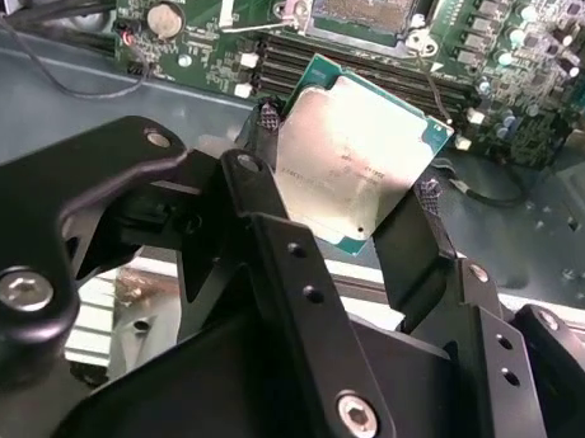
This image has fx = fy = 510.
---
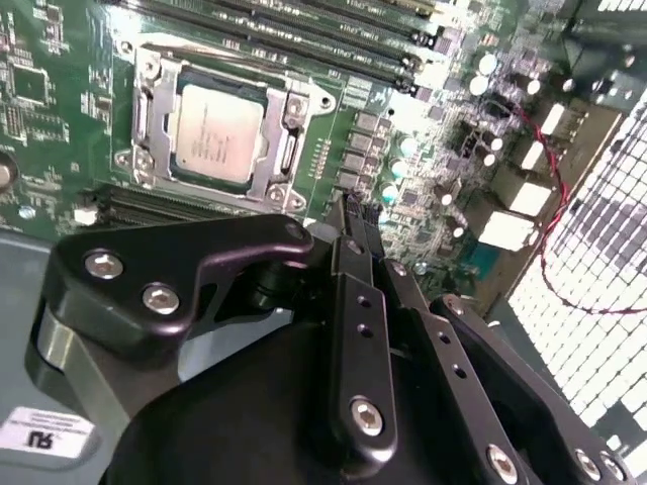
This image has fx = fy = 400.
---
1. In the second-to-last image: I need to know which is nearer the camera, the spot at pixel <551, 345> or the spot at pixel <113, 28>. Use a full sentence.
Out of the spot at pixel <551, 345> and the spot at pixel <113, 28>, closest to the camera is the spot at pixel <551, 345>.
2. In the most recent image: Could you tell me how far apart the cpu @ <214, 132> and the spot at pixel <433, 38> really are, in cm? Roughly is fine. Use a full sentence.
The Euclidean distance from the cpu @ <214, 132> to the spot at pixel <433, 38> measures 11 cm.
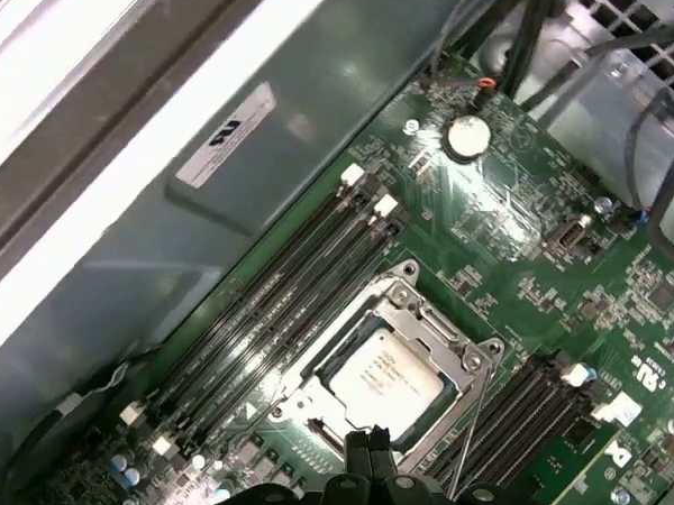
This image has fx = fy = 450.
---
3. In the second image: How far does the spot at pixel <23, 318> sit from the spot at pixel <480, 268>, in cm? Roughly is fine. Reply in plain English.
Straight-line distance, the spot at pixel <480, 268> to the spot at pixel <23, 318>: 24 cm.
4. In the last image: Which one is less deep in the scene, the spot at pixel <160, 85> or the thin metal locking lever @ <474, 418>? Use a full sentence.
Between the spot at pixel <160, 85> and the thin metal locking lever @ <474, 418>, the one more in the foreground is the spot at pixel <160, 85>.
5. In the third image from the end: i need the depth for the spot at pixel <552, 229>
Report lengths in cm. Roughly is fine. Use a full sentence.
Along the camera's viewing axis, the spot at pixel <552, 229> is 29 cm out.
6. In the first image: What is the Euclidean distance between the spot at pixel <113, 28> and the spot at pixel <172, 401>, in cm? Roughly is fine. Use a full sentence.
The Euclidean distance from the spot at pixel <113, 28> to the spot at pixel <172, 401> measures 28 cm.
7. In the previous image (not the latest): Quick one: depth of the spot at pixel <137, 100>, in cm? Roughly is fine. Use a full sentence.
The camera is separated from the spot at pixel <137, 100> by 19 cm.
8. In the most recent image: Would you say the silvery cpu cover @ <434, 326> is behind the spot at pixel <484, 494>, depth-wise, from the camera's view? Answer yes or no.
Yes
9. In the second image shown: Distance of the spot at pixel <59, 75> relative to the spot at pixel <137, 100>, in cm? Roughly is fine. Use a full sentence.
Between the spot at pixel <137, 100> and the spot at pixel <59, 75>, the distance is 4 cm.
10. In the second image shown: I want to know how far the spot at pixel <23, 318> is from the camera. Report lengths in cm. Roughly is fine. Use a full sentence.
The scene depth at the spot at pixel <23, 318> is 19 cm.
